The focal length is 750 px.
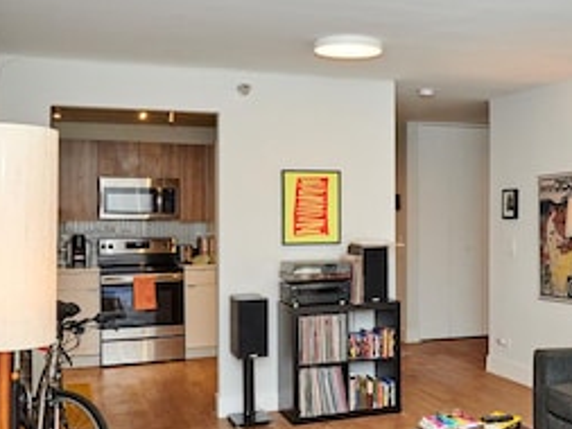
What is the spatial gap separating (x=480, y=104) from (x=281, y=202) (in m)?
2.69

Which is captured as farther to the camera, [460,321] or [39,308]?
[460,321]

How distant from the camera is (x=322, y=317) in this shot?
5.59 meters

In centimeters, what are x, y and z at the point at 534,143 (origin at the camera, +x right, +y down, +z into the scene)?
(215, -61, 625)

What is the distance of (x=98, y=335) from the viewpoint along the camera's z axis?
25.7ft

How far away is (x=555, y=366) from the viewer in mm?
4496

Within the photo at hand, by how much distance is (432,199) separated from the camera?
8.74 meters

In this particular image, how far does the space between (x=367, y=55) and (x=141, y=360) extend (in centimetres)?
461

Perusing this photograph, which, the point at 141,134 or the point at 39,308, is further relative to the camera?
the point at 141,134

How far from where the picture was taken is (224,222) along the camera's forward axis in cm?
577

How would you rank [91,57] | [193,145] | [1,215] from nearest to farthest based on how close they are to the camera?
[1,215] → [91,57] → [193,145]

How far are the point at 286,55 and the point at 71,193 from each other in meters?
3.79

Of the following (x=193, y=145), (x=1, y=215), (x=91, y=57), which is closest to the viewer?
(x=1, y=215)

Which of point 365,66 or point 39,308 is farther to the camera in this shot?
point 365,66

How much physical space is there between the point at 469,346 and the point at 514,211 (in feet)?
7.70

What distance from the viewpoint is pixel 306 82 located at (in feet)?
19.5

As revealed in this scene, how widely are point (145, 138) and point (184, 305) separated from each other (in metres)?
1.89

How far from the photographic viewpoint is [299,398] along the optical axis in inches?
218

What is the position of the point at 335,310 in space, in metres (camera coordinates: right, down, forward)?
(0.39, 0.73, 5.62)

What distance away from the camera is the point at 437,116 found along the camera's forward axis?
27.1 ft

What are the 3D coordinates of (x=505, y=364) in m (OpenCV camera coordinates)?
(2.01, 1.38, 6.61)

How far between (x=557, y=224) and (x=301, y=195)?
209 cm

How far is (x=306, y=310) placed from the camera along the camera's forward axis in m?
5.57
